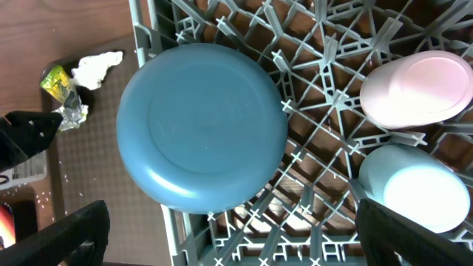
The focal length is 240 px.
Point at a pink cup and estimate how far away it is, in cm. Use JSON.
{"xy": [414, 89], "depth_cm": 19.2}
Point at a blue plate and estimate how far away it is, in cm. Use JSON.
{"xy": [203, 125], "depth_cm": 24.5}
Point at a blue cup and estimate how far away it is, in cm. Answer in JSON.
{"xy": [406, 188], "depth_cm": 19.7}
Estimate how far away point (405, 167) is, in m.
0.199
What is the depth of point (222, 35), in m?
0.345
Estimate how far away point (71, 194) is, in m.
0.471
